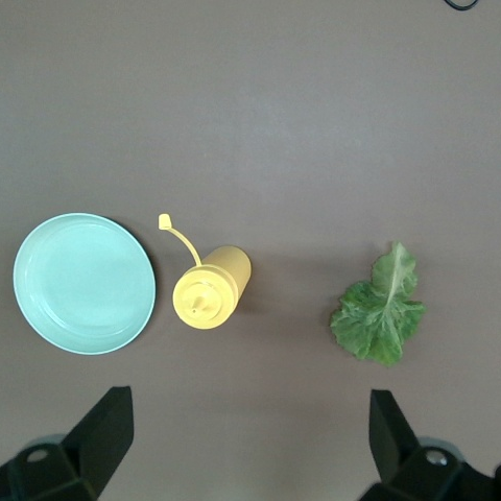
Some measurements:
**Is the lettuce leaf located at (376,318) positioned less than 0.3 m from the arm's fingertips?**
No

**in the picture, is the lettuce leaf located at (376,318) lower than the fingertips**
No

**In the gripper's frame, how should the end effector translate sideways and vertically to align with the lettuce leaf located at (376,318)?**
0.142 m to the right / 0.075 m down

